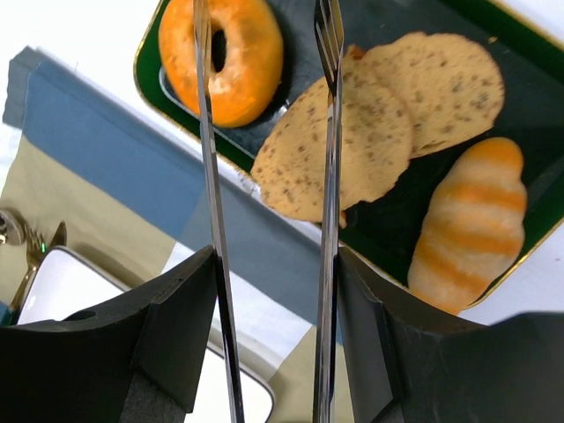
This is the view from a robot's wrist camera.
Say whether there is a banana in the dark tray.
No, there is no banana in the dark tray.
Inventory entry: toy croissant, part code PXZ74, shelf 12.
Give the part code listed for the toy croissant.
The part code listed for the toy croissant is PXZ74.
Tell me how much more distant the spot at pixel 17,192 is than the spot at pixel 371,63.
about 4.1 inches
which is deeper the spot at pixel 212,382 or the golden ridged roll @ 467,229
the spot at pixel 212,382
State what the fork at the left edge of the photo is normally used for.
Picking up and eating food
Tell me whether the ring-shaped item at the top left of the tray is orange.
Yes, the ring-shaped item is orange.
